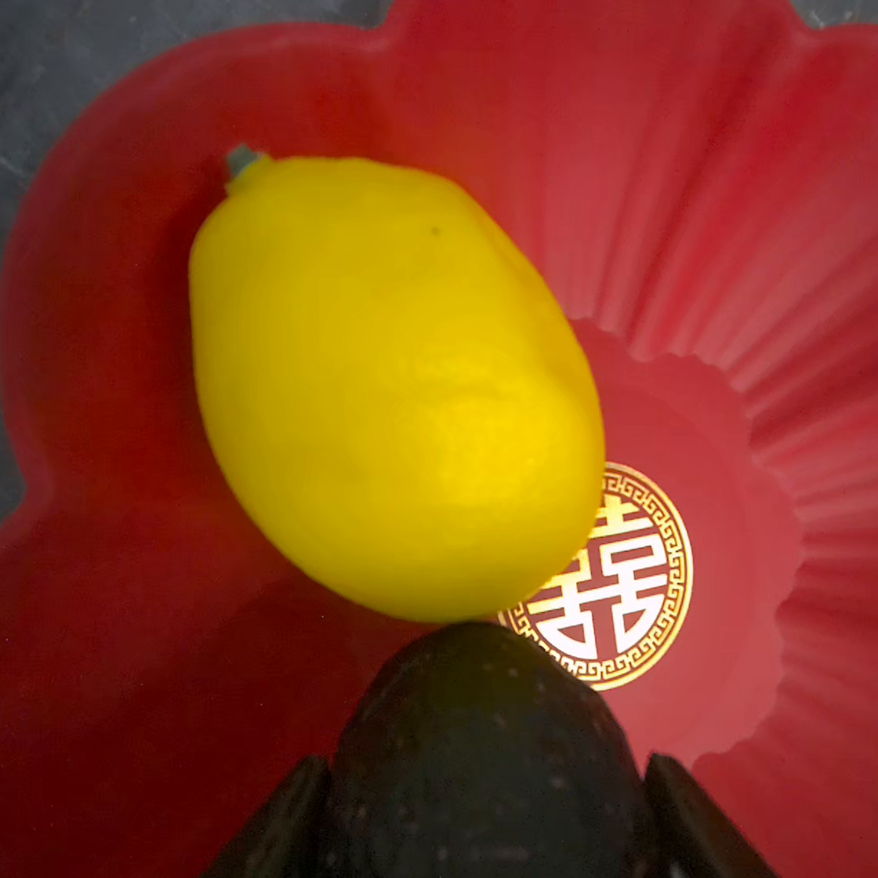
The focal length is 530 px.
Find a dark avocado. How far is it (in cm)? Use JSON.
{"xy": [487, 831], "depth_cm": 6.7}
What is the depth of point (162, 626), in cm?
10.0
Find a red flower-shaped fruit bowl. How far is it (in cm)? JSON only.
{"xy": [774, 201], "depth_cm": 12.8}
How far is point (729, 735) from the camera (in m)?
0.157
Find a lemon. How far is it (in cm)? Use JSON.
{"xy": [397, 397], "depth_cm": 7.2}
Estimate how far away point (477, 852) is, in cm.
6.5
